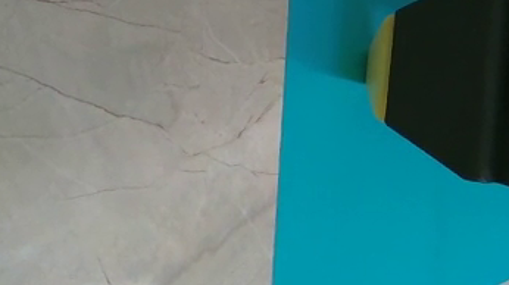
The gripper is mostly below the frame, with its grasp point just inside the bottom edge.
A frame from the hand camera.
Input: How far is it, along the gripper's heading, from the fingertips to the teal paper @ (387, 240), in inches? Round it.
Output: 4 in
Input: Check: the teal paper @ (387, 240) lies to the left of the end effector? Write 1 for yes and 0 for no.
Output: 0
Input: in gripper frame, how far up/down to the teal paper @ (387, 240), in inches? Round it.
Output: 4 in down
